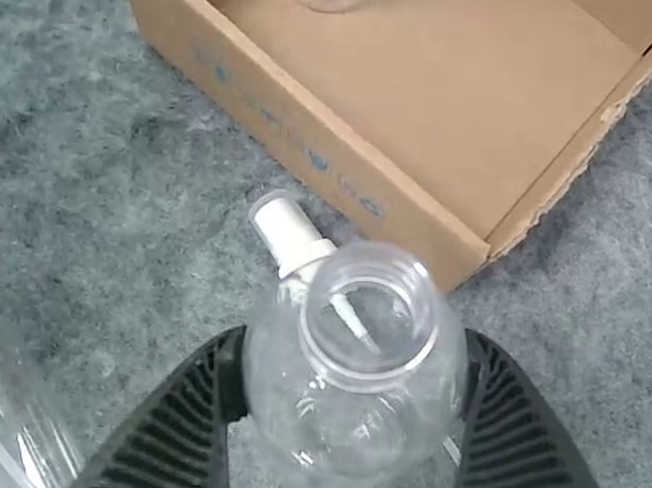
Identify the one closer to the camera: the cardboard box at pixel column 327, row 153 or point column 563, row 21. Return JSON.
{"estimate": "cardboard box at pixel column 327, row 153"}
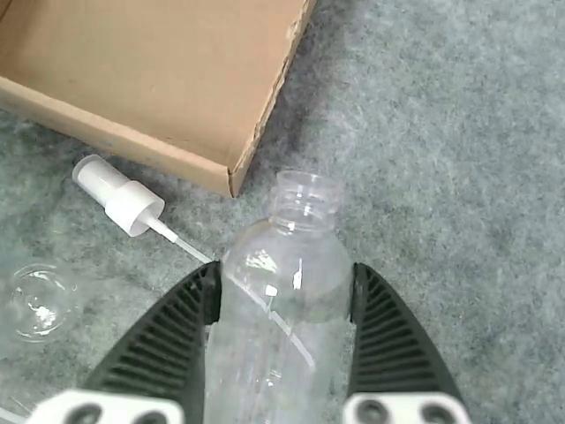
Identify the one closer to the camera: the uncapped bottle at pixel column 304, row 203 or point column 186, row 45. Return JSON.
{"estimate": "uncapped bottle at pixel column 304, row 203"}
